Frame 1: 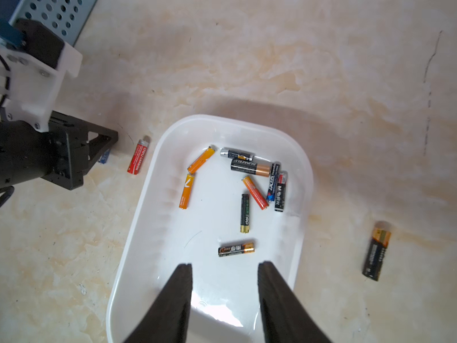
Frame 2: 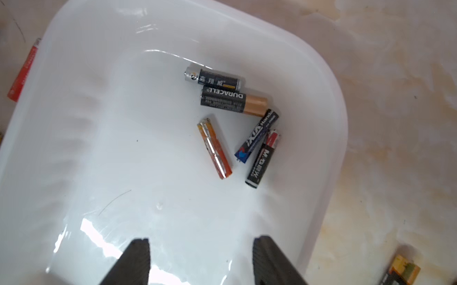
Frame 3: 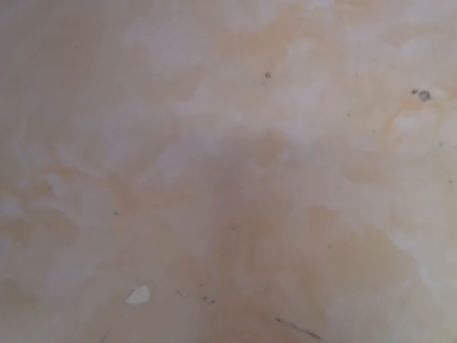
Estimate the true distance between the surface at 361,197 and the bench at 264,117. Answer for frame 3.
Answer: Taking depth into account, the surface at 361,197 and the bench at 264,117 are 36 millimeters apart.
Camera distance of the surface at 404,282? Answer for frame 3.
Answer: The z-distance from the camera to the surface at 404,282 is 89 millimeters.
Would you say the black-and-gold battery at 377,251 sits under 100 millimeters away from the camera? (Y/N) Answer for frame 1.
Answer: N.
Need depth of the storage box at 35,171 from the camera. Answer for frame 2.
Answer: The storage box at 35,171 sits 124 millimeters from the camera.
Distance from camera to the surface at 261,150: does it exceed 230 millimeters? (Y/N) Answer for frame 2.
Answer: N.
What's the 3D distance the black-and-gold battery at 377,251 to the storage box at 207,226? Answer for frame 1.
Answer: The straight-line distance between the black-and-gold battery at 377,251 and the storage box at 207,226 is 186 millimeters.
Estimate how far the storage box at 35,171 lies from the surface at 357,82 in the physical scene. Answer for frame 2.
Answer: As the crow flies, the surface at 357,82 to the storage box at 35,171 is 233 millimeters.
